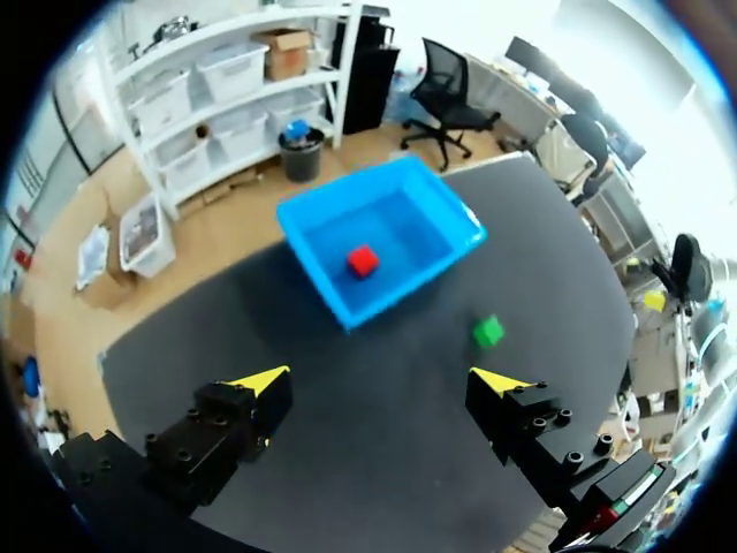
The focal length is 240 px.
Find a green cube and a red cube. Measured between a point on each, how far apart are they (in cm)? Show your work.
Green cube: at (489, 331), depth: about 30.0 cm
Red cube: at (362, 259), depth: about 29.9 cm
Difference in the image plane: about 19.5 cm
Depth difference = 30.0 - 29.9 = 0.1 cm
Distance = sqrt(difference in the image plane^2 + depth difference^2) = sqrt(19.5^2 + 0.1^2) = 19.5 cm
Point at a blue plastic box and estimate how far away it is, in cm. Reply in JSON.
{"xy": [395, 207], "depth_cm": 37.8}
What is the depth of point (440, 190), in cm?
33.1
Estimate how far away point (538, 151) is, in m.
1.378
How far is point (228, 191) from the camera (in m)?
1.125
